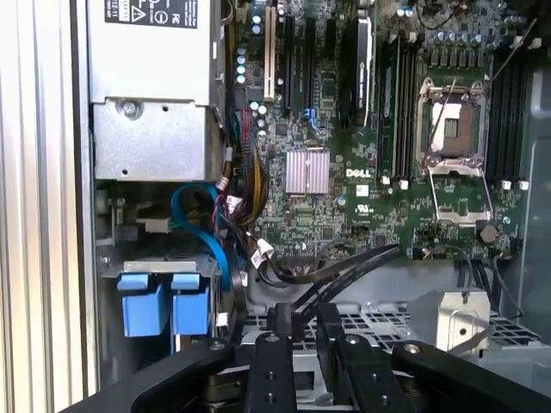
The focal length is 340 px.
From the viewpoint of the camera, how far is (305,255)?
0.355 metres

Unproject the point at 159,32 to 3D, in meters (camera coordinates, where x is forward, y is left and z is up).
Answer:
(0.187, 0.065, 0.099)

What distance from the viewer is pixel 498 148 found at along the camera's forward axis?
14.22 inches

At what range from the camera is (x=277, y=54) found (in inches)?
12.90

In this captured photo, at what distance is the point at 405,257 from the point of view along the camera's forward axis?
1.213ft

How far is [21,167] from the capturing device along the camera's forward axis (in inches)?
13.46

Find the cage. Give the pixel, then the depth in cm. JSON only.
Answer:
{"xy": [383, 325], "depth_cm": 34.4}

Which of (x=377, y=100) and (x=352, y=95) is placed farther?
(x=377, y=100)

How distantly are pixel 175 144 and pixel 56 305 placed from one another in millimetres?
276

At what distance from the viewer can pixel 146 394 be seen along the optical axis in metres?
0.086

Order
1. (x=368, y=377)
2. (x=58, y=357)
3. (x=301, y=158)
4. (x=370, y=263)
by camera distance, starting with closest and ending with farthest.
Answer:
(x=368, y=377) → (x=370, y=263) → (x=301, y=158) → (x=58, y=357)

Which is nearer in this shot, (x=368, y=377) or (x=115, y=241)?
(x=368, y=377)

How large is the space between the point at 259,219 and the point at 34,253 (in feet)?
0.776

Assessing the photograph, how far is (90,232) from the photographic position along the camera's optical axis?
192 mm

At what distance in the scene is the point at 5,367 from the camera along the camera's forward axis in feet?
1.169

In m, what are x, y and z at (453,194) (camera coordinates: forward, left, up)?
(0.366, -0.192, 0.017)

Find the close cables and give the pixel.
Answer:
[344,268]

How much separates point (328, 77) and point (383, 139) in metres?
0.084

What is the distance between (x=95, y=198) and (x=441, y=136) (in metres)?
0.327
